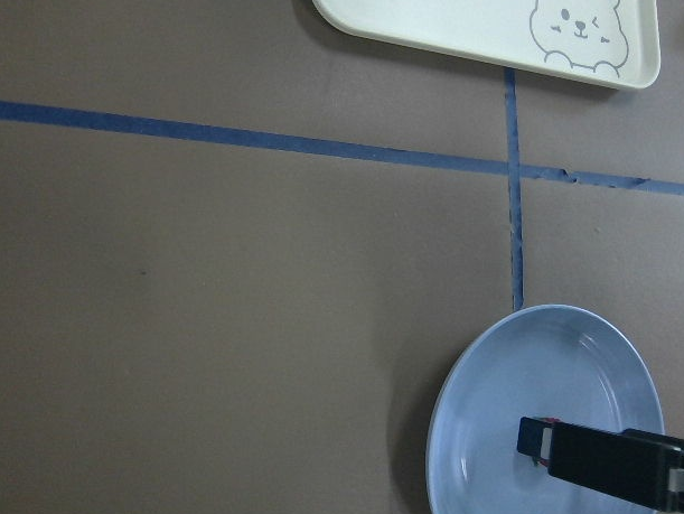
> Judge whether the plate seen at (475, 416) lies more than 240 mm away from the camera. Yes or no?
yes
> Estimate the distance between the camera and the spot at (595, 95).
421 mm
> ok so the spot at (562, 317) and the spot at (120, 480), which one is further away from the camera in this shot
the spot at (562, 317)
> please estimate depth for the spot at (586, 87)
419 mm
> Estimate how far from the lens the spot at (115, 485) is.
271 mm
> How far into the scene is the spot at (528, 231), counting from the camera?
385 mm
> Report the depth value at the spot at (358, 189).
338 mm
